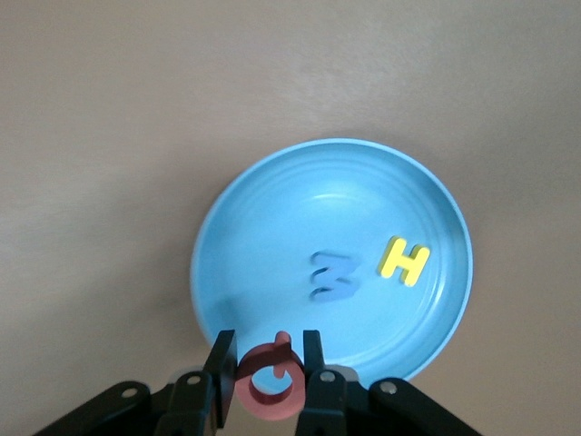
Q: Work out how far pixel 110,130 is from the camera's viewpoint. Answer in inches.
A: about 9.5in
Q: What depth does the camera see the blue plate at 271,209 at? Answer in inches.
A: about 9.8in
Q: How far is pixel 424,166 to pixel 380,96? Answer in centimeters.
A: about 6.0cm
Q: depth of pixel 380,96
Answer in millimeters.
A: about 246mm
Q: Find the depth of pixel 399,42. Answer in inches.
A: about 9.4in
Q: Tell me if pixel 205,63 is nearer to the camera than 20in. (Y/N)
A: Y
